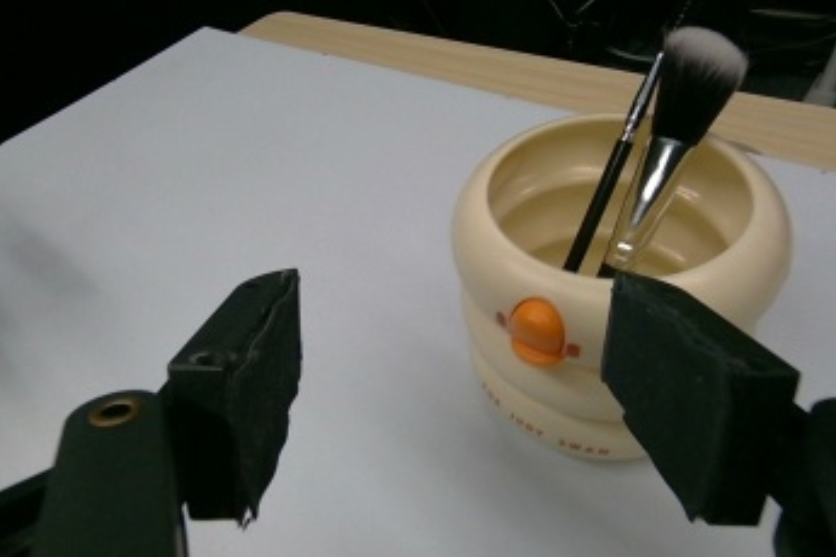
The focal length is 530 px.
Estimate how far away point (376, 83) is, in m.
0.44
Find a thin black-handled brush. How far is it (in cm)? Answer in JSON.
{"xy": [609, 182], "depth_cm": 19.1}
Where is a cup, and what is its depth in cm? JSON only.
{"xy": [570, 308], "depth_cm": 14.3}
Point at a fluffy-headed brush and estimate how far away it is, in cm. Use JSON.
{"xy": [677, 110], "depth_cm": 16.6}
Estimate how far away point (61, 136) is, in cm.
49.2
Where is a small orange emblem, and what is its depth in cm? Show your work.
Position in the image: (536, 330)
Edges: (513, 337), (563, 326)
Size in the image = √((563 − 513)² + (337 − 326)²) = 51 px
Physical size ≈ 1.5 cm
Distance from the camera = focal length × physical size ÷ size in the image = 530 × 1.5 ÷ 51 = 15.6 cm
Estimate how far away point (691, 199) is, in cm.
19.1
